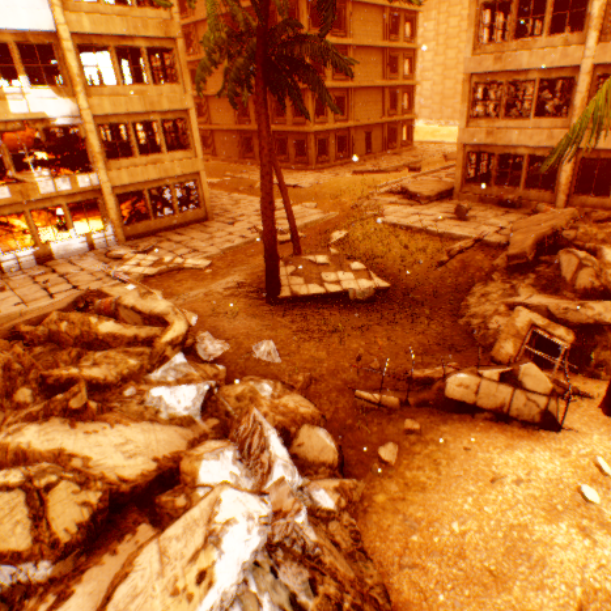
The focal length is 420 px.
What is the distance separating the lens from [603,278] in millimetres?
10555

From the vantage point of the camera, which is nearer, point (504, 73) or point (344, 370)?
point (344, 370)

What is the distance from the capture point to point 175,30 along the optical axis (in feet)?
64.0

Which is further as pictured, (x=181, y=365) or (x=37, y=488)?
(x=181, y=365)

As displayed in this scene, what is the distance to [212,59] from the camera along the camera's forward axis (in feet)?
40.2

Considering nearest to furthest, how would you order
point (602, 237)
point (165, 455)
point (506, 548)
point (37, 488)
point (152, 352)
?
1. point (37, 488)
2. point (506, 548)
3. point (165, 455)
4. point (152, 352)
5. point (602, 237)

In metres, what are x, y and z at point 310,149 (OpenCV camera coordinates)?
(0.52, -12.98, 34.58)

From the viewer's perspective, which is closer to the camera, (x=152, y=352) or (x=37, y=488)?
(x=37, y=488)

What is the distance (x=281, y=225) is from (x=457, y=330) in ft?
41.3

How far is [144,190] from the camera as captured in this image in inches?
820

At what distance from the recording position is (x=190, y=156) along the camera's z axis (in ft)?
71.7

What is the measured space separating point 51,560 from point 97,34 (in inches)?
782

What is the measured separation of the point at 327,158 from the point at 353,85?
21.4ft

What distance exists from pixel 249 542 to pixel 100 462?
8.30 ft

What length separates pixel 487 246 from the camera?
15194 mm

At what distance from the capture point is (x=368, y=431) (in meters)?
7.75

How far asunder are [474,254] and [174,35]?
16819 millimetres

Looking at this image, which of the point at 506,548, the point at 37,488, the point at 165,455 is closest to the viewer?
the point at 37,488

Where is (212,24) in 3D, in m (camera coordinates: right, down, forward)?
(-1.99, -6.12, 9.12)

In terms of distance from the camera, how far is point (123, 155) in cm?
2595

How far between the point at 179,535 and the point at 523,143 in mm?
19802

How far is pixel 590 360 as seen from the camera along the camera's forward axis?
30.0 feet

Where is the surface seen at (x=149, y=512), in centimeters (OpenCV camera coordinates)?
(-198, 265, 557)
